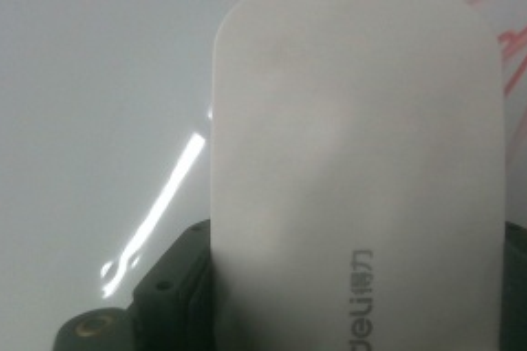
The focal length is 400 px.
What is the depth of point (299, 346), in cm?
8.3
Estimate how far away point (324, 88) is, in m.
0.080
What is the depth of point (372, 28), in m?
0.080
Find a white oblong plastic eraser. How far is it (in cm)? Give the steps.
Position in the image: (355, 220)
Edges: (211, 219), (504, 219)
Size in pixels = 504 - 211 = 293 px
Real size ≈ 6.0 cm
Distance from the camera = focal length × real size / size in pixels = 400 × 6.0 / 293 = 8.2 cm
